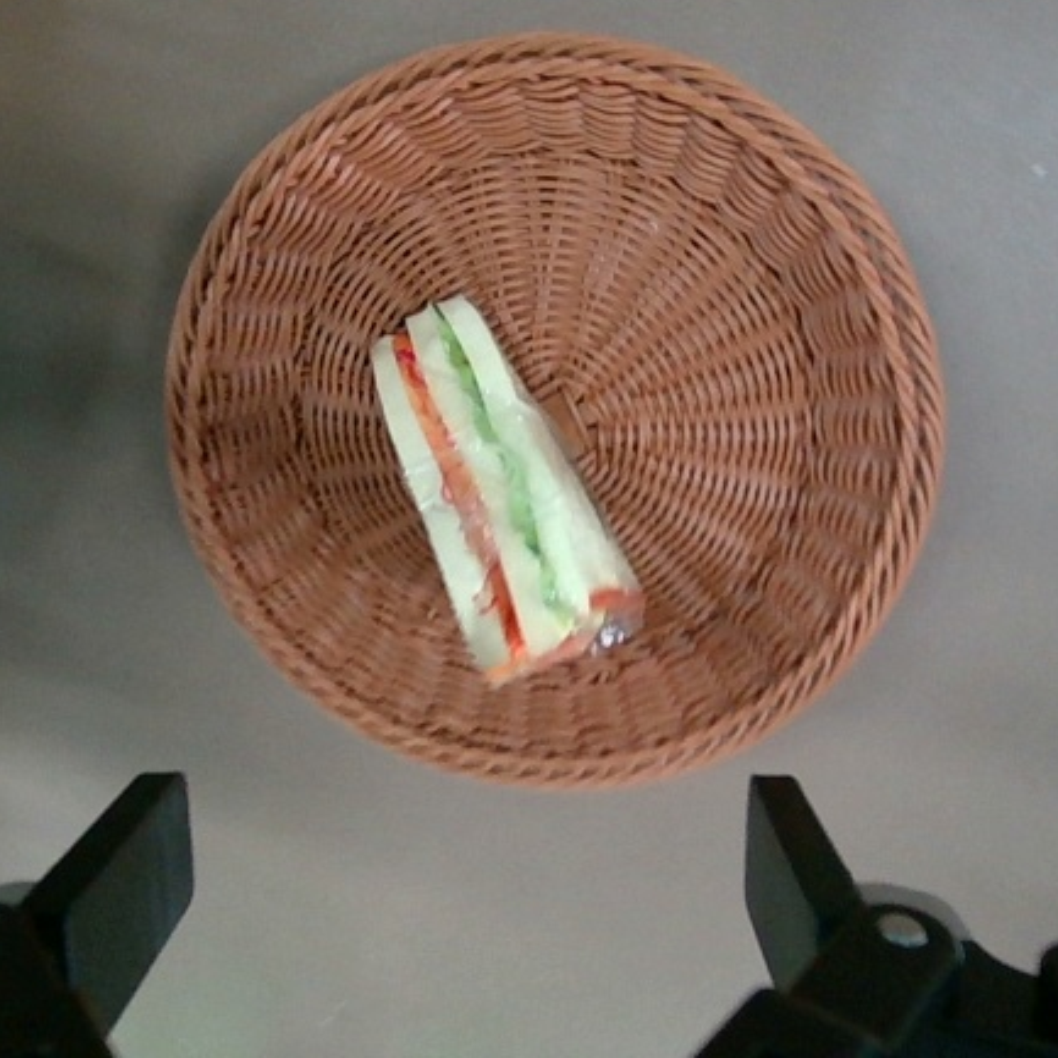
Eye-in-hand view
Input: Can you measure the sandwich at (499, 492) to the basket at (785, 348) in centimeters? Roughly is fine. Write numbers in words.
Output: Fourteen centimetres
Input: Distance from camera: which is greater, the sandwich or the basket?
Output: The basket
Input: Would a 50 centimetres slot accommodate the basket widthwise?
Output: Yes
